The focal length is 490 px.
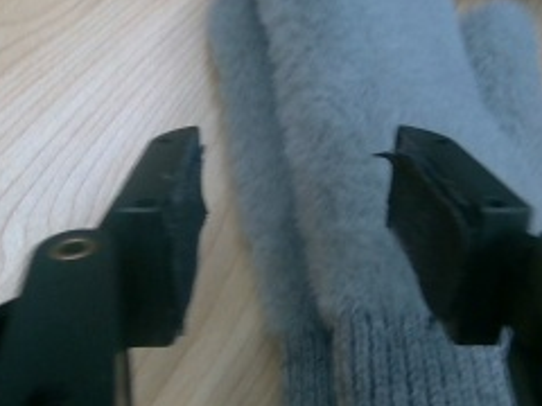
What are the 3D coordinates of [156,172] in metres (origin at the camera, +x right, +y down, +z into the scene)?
(-0.021, -0.006, 0.092)

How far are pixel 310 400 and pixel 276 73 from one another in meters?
0.109

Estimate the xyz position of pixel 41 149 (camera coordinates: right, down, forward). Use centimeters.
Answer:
(-8.6, -2.0, 18.2)

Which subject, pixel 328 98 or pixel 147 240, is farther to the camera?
pixel 328 98

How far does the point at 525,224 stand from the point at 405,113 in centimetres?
7.7

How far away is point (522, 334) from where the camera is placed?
0.242ft

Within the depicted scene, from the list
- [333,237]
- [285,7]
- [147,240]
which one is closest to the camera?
[147,240]

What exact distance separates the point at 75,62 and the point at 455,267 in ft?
0.577

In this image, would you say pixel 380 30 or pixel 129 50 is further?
pixel 129 50

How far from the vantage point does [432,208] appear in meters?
0.085

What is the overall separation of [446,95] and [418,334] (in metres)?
0.077

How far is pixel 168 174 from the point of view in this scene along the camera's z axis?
0.090 m

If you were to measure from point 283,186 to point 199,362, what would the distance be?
68mm

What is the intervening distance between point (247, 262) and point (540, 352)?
4.79 inches

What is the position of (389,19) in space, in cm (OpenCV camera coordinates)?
(4.0, -6.2, 16.3)

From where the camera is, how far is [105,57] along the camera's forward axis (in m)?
0.201

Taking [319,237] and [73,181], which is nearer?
[319,237]

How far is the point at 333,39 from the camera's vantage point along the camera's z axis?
0.522ft

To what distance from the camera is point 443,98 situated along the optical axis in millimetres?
155

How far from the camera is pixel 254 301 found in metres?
0.177

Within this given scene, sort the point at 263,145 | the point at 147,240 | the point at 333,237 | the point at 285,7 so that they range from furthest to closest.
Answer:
1. the point at 263,145
2. the point at 285,7
3. the point at 333,237
4. the point at 147,240

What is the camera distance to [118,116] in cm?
19.3

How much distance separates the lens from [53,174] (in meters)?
0.180
